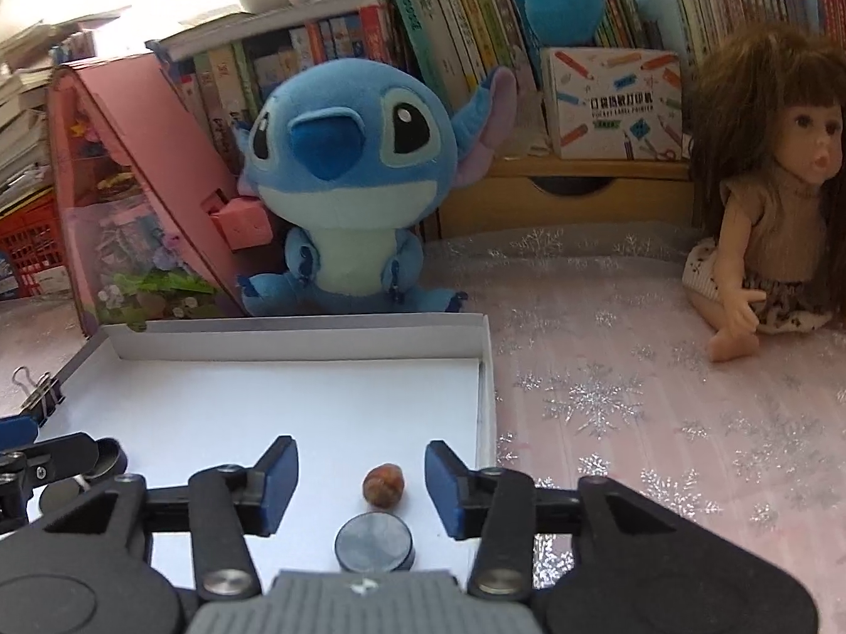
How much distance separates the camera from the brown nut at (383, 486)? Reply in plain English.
The distance from the camera to the brown nut at (383, 486) is 20.3 centimeters.
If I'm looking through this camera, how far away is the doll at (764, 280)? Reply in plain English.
Along the camera's viewing axis, the doll at (764, 280) is 24.9 centimeters out.
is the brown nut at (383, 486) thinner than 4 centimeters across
yes
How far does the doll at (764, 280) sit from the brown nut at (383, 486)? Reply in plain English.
Between the brown nut at (383, 486) and the doll at (764, 280), the distance is 30.7 centimeters.
